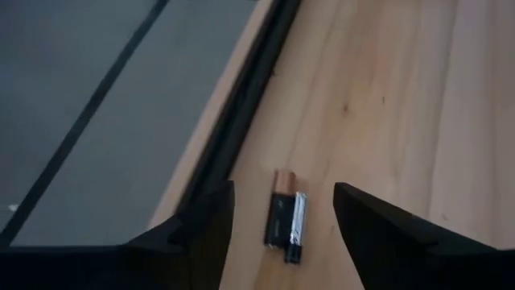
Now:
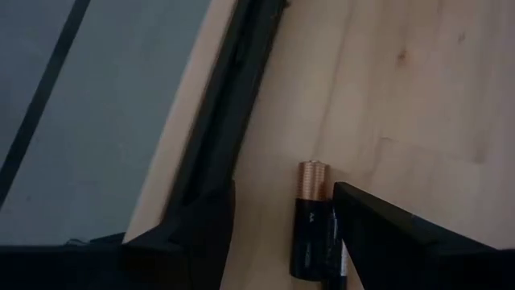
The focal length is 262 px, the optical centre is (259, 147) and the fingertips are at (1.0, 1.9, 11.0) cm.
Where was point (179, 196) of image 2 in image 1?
[189, 194]
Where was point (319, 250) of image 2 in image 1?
[284, 226]
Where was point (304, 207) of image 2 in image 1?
[276, 198]
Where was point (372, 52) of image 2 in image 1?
[327, 105]
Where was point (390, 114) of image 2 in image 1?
[336, 144]
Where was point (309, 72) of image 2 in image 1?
[285, 115]
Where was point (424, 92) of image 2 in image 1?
[358, 131]
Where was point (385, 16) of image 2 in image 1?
[336, 84]
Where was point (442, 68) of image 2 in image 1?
[370, 117]
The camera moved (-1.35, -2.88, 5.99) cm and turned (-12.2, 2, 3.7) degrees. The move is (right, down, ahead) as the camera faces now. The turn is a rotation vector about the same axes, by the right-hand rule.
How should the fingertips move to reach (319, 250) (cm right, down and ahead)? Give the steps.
Same point in image 1: (284, 226)
Lens distortion: small
With the camera's turn undone = (284, 226) rotated by (12.2, -2, -3.7) degrees = (277, 166)
Disparity in y = 166 − 250 = -84 px
Pixels from centre = 166 − 147 = 19 px
Depth = (focal length × move down − pixels from centre × move ahead) / disparity = (262 × (-2.88) − 19 × 5.99) / (-84) = (-754.56 − 113.81) / (-84) = -868.37 / (-84) = 10.3 cm
Right of the camera = (x − centre x) × depth / focal length = (319 − 259) × 10.3 / 262 = 2.4 cm
Down from the camera = (y − centre y) × depth / focal length = (250 − 147) × 10.3 / 262 = 4.0 cm
Offset = (right, down, depth) − fingertips = (2.4, 4.0, 10.3) − (1.0, 1.9, 11.0) = (1.4, 2.1, -0.7) cm
Between the fingers? no
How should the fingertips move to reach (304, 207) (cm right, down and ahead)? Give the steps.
Same point in image 1: (276, 198)
Lens distortion: small
With the camera's turn undone = (276, 198) rotated by (12.2, -2, -3.7) degrees = (268, 141)
Disparity in y = 141 − 207 = -66 px
Pixels from centre = 141 − 147 = -6 px
Depth = (focal length × move down − pixels from centre × move ahead) / disparity = (262 × (-2.88) − (-6) × 5.99) / (-66) = (-754.56 − (-35.94)) / (-66) = -718.62 / (-66) = 10.9 cm
Right of the camera = (x − centre x) × depth / focal length = (304 − 259) × 10.9 / 262 = 1.9 cm
Down from the camera = (y − centre y) × depth / focal length = (207 − 147) × 10.9 / 262 = 2.5 cm
Offset = (right, down, depth) − fingertips = (1.9, 2.5, 10.9) − (1.0, 1.9, 11.0) = (0.9, 0.6, -0.1) cm
Between the fingers? yes
